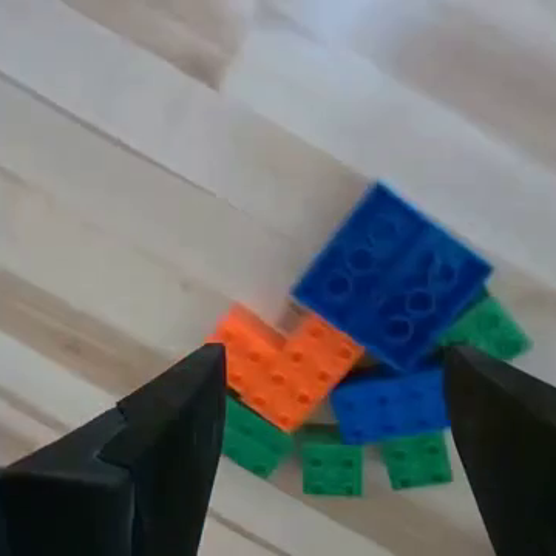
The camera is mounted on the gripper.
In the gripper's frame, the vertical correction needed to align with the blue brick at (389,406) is 8.6 centimeters down.
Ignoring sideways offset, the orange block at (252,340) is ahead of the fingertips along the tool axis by 12.5 centimeters.
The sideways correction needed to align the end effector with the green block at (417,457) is 5.8 centimeters to the right.
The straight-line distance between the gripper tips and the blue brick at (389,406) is 14.7 centimeters.
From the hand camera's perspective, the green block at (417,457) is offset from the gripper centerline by 11.6 centimeters down.
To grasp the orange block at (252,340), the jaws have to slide left.
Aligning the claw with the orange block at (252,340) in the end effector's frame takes 2.6 centimeters to the left and 5.7 centimeters down.
